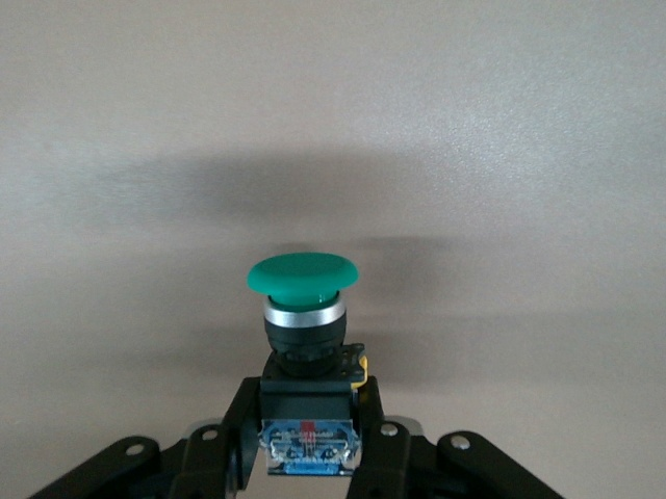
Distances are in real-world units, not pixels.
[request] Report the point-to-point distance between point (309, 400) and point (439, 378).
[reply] About 8.5 centimetres
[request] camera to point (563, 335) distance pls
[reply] About 18.5 centimetres
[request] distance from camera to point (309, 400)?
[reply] About 13.9 centimetres
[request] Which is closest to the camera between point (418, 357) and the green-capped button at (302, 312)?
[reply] The green-capped button at (302, 312)
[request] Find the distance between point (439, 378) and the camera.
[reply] About 19.8 centimetres
